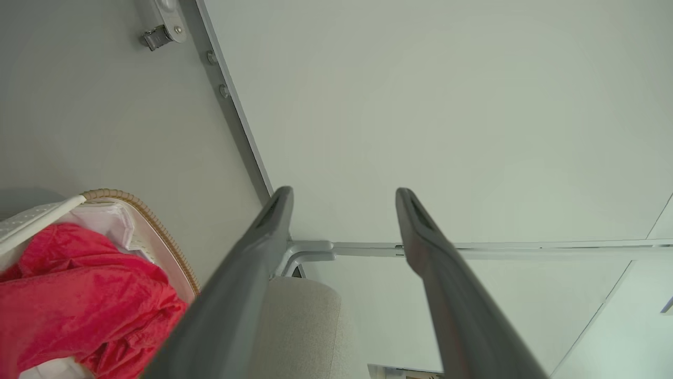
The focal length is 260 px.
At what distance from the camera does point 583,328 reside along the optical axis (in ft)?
3.187

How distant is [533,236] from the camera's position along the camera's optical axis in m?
0.776

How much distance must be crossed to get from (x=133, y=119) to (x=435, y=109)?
2.103ft

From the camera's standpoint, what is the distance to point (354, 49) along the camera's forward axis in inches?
22.41

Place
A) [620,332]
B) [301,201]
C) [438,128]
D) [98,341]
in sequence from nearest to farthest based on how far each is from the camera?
1. [98,341]
2. [438,128]
3. [301,201]
4. [620,332]

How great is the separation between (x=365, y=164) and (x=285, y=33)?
1.249 ft

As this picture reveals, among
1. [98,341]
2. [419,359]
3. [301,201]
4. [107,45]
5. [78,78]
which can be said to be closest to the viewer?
[98,341]

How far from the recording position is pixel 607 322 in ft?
3.060

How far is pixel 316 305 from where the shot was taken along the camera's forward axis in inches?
25.90

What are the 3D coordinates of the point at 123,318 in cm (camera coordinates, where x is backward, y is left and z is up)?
(-30.7, 26.9, -17.3)

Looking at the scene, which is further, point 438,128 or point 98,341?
point 438,128

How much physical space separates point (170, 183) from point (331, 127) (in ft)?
1.326

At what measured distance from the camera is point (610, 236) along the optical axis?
0.726 metres

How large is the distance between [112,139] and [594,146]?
101.9 centimetres

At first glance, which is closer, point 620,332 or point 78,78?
point 78,78

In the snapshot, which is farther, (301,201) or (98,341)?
(301,201)

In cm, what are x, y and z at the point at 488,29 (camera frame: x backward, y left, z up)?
(-50.1, -29.7, 29.9)

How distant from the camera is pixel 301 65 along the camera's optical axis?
60.8 centimetres

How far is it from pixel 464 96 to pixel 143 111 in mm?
684

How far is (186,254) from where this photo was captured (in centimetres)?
58.9

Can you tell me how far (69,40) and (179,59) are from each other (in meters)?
0.227

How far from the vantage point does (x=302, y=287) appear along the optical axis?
0.705 meters

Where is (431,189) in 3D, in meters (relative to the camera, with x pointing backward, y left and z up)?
(-0.743, -0.270, -0.026)
